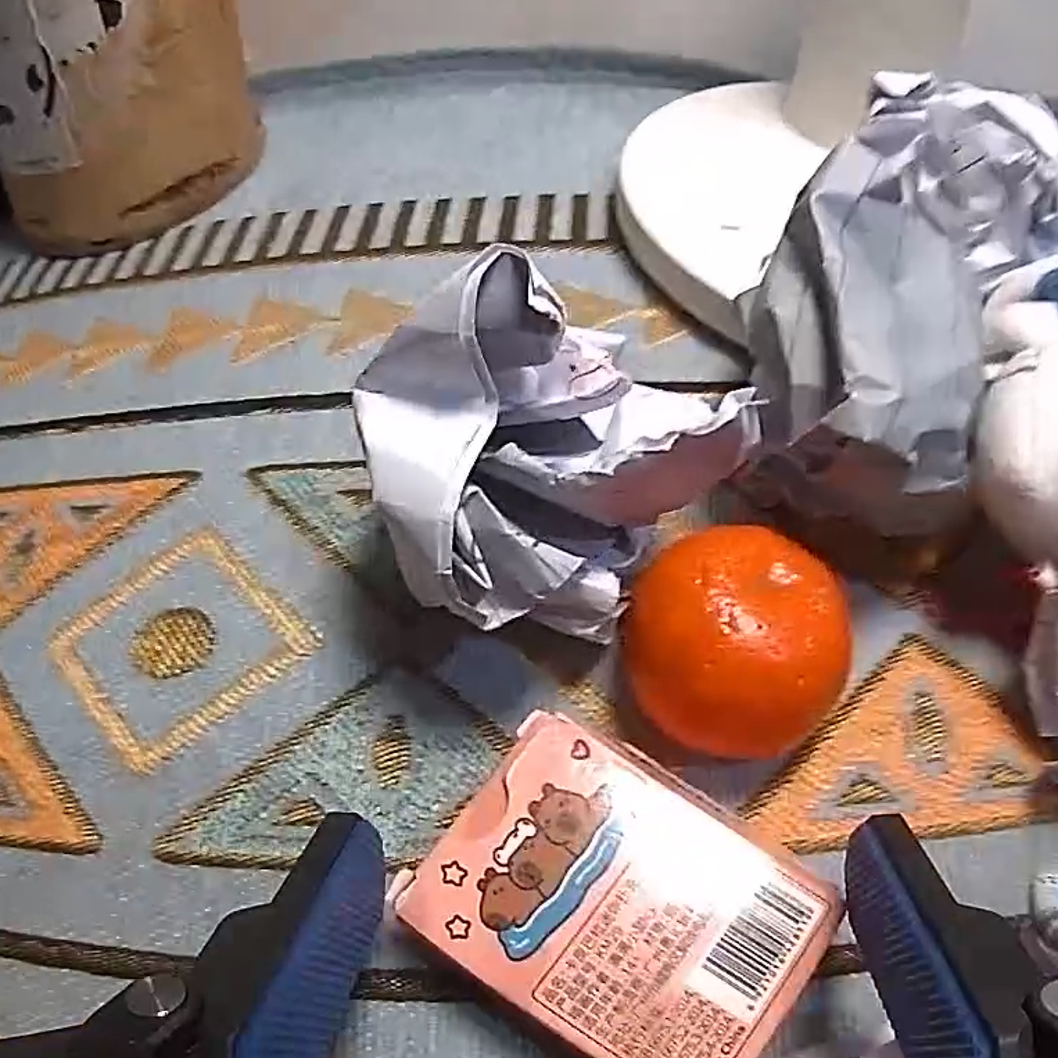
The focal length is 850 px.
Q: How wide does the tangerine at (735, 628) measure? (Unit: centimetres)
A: Probably around 3.7cm.
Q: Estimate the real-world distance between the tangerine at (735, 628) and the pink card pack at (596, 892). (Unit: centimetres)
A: I get 4.5cm.
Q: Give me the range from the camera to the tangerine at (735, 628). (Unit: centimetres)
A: I'd say 13.0cm.
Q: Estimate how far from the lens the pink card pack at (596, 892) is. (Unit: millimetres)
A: Looks like 118mm.
